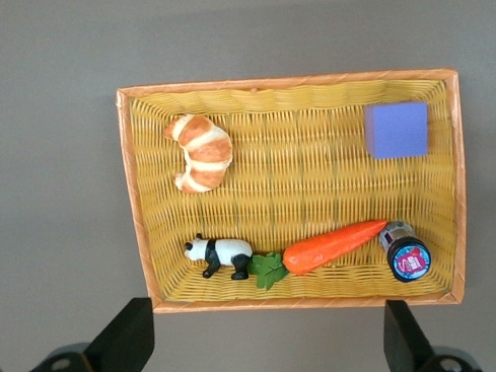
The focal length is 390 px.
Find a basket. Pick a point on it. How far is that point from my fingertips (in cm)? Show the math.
Where the fingertips would meet: at (268, 323), depth ≈ 16.4 cm
Basket: at (302, 179), depth ≈ 52.4 cm
Forward = object depth − fingertip depth = 52.4 − 16.4 = 36.0 cm
Right of the fingertips ≈ 2.3 cm
Down from the fingertips ≈ -5.5 cm
Distance = √(forward² + right² + down²) = √(36.0² + 2.3² + (-5.5)²) = 36.5 cm
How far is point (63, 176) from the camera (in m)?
0.54
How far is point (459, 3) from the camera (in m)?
0.49
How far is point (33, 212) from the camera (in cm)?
55.0
